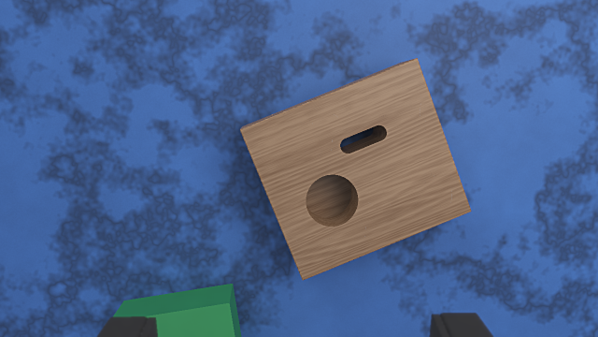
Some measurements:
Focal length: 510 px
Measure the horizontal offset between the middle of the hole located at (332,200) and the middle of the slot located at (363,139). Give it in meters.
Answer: Approximately 0.044 meters.
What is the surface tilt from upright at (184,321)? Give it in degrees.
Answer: Approximately 90 deg.
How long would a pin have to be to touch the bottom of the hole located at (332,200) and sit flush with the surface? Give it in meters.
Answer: Approximately 0.026 meters.
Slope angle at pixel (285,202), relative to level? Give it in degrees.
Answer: Approximately 0 deg.
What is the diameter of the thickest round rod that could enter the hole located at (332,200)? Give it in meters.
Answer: Approximately 0.034 meters.
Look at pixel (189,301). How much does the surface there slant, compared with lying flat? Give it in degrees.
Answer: Approximately 90 deg.
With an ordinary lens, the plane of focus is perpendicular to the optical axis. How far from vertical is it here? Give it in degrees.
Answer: Approximately 81 deg.
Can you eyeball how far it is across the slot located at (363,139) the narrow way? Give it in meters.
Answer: Approximately 0.010 meters.
